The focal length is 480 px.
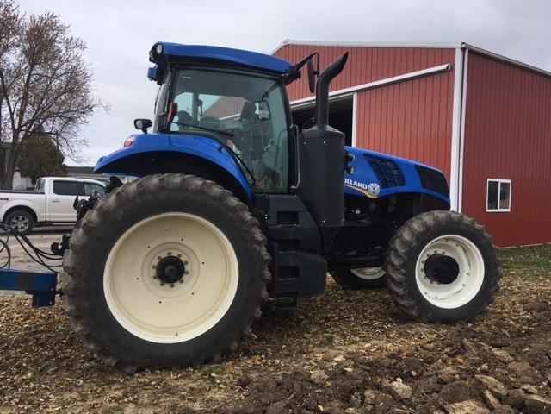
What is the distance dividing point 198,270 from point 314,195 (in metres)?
1.20

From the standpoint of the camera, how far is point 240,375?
3.37 metres

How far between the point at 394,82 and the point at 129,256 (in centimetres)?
901

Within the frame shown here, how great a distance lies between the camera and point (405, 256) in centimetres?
450

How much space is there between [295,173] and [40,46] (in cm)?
2479

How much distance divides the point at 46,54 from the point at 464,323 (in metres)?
25.9

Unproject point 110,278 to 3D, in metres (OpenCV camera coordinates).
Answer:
(-1.17, 0.51, 3.42)

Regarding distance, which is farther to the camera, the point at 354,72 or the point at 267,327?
the point at 354,72

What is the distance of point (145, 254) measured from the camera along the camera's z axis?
361 cm

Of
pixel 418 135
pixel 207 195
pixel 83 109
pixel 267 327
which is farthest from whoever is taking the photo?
pixel 83 109

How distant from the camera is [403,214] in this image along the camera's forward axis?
5336 millimetres

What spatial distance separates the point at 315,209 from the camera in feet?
13.8

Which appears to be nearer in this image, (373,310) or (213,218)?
(213,218)

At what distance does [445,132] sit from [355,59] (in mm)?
3156

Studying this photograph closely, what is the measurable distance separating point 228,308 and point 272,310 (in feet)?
4.74

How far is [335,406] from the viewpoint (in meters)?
2.85

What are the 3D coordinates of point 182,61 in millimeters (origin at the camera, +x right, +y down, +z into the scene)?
(-776, -1206, 3998)

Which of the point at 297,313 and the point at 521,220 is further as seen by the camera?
the point at 521,220

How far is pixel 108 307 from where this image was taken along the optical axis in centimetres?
332

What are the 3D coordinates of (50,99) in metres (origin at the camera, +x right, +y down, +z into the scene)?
(-11.67, -5.56, 24.94)

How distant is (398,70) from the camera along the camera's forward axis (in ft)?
36.0

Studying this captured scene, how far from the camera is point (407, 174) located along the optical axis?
5172 mm

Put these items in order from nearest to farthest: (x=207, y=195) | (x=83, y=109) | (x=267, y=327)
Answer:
(x=207, y=195), (x=267, y=327), (x=83, y=109)
